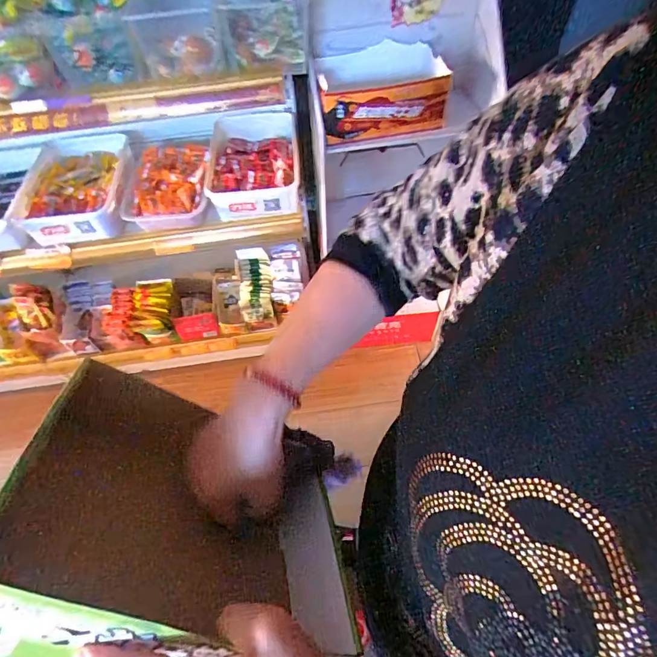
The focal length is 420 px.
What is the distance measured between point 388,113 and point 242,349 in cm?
89.3

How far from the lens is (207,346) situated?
4.760 ft

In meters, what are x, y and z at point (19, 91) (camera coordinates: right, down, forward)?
(-0.599, -0.460, 0.821)

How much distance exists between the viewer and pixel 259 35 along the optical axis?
0.835 m

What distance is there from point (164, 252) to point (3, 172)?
2.104 feet

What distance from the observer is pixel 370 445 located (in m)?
1.377

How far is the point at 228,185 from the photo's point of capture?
1.095 meters

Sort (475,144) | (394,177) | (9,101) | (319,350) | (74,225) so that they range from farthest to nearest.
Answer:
(394,177) → (74,225) → (9,101) → (319,350) → (475,144)

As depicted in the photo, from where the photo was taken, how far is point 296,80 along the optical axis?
0.867 m

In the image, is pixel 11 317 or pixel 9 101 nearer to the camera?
pixel 9 101

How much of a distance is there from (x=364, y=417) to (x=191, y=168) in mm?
934

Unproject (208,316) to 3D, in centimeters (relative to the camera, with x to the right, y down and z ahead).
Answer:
(-37.5, -3.7, 132.4)

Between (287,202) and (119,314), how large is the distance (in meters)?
0.661

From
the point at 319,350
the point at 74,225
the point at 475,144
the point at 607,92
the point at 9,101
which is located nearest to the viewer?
the point at 607,92

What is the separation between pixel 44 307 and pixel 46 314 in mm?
22

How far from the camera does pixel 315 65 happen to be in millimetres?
926

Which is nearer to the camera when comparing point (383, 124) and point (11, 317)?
point (383, 124)

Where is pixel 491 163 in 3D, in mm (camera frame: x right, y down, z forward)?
(87, -88, 227)

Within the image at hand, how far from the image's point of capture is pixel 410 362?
152.8 cm

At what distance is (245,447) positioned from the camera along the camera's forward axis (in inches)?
12.19

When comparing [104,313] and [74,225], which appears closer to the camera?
[74,225]

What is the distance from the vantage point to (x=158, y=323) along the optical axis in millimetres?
1301

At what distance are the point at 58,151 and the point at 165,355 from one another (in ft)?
2.298
